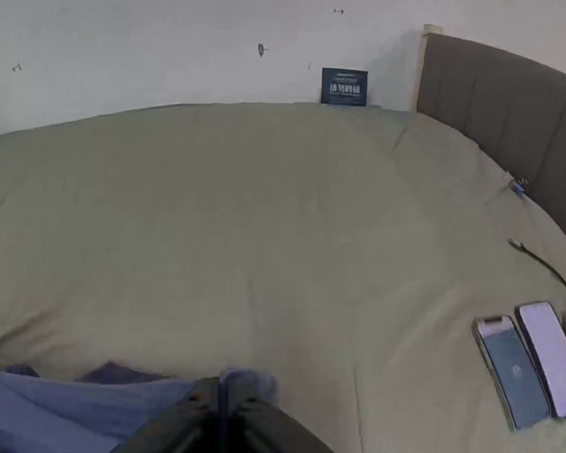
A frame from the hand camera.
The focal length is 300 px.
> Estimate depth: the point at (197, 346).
Maybe 27.6 centimetres.
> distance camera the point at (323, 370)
Close to 27.0 centimetres.
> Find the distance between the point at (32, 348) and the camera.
I'd say 23.5 centimetres.
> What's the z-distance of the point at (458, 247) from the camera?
About 41.7 centimetres from the camera.
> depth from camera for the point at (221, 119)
That's 82.5 centimetres.
